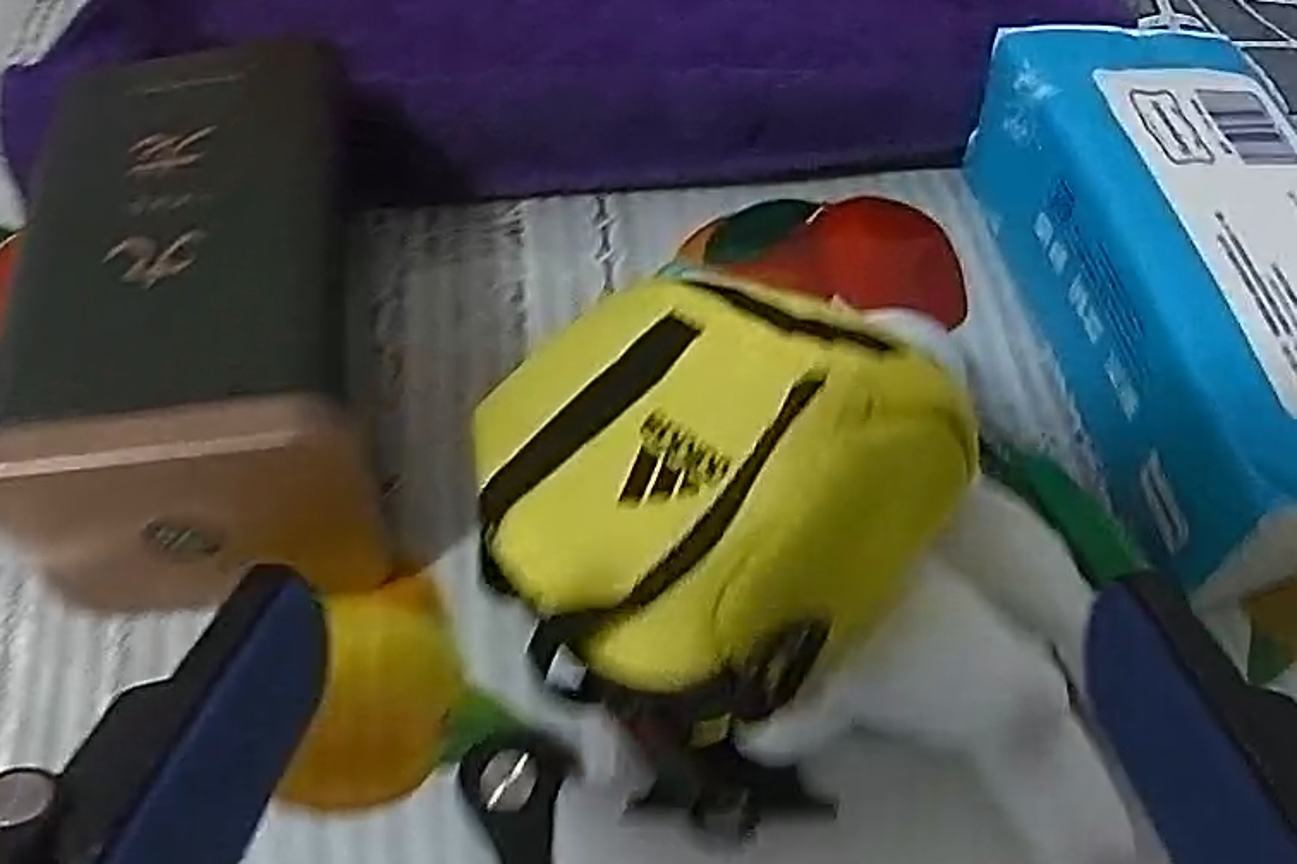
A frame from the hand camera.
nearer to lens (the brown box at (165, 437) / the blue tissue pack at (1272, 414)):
brown box
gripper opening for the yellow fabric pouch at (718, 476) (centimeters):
7.5
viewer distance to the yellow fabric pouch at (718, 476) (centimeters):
16.1
